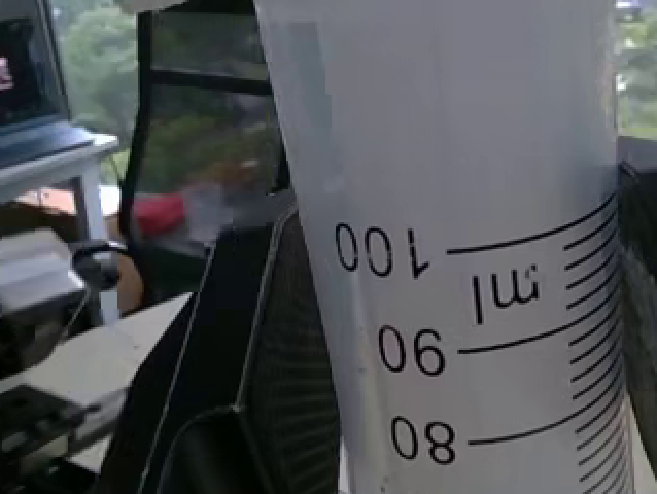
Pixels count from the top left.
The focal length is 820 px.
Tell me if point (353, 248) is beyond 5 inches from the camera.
no

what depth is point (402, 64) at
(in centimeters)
Around 7.1 centimeters.

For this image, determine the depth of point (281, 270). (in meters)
I'd say 0.083 meters.

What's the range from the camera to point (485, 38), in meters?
About 0.070 meters.

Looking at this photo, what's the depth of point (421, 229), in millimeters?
Close to 77 millimeters.

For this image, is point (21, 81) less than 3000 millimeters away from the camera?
yes

